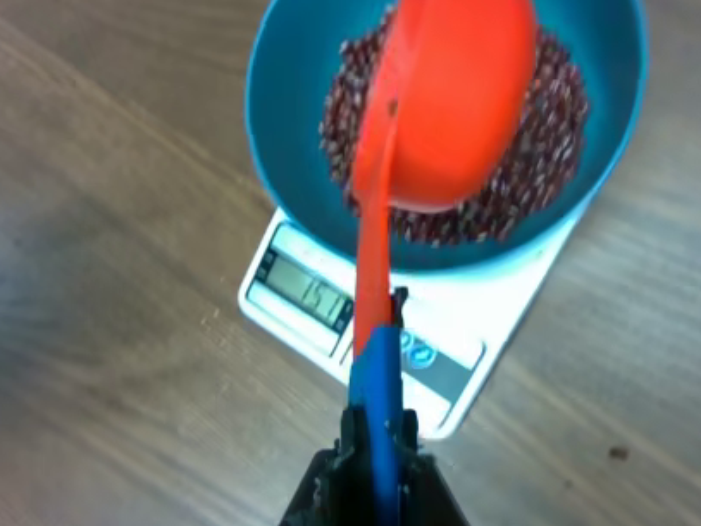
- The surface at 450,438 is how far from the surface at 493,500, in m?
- Roughly 0.040 m in a straight line.
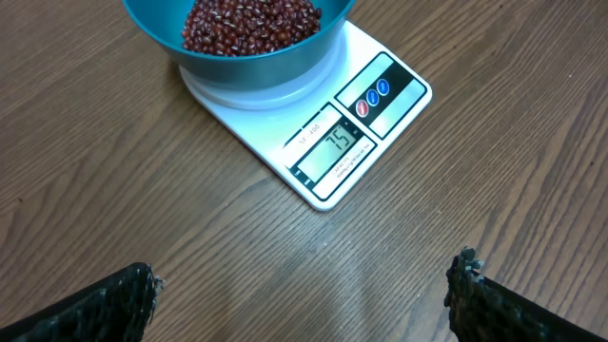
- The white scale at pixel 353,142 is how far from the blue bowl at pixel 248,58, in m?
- Roughly 0.114 m in a straight line.
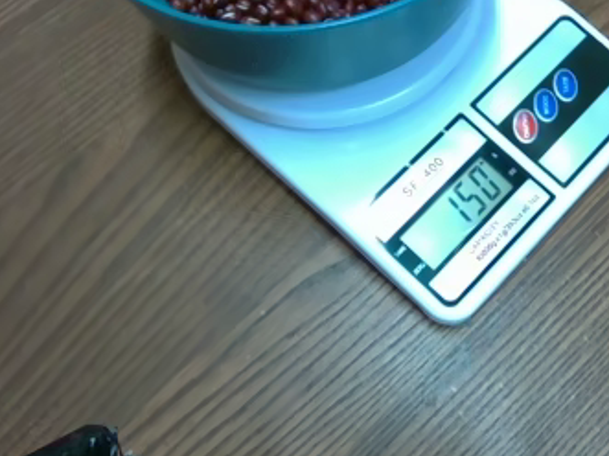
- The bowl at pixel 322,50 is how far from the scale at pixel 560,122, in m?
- Roughly 0.117 m in a straight line.
